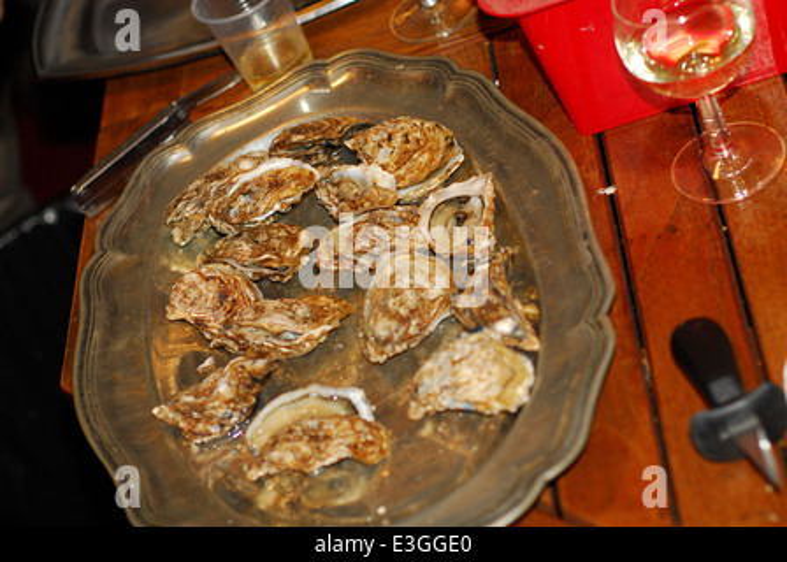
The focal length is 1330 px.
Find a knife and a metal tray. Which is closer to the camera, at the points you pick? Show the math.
Knife: at (141, 146), depth ~ 117.6 cm
Metal tray: at (427, 446), depth ~ 90.6 cm
Compare the depths: 90.6 < 117.6
Closer to the camera: metal tray
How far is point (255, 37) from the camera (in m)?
1.152
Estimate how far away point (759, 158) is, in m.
0.958
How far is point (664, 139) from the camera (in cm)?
100.5
